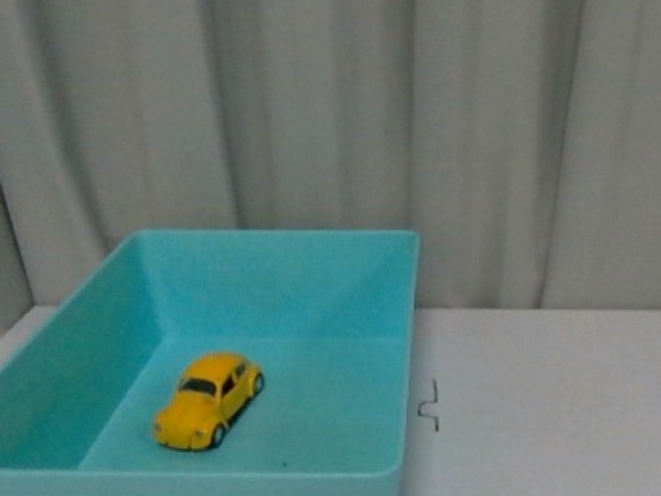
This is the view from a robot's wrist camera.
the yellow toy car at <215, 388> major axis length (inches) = 3.3
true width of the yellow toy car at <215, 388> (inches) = 1.9
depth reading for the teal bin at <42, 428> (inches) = 18.6
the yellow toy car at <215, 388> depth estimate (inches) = 20.3
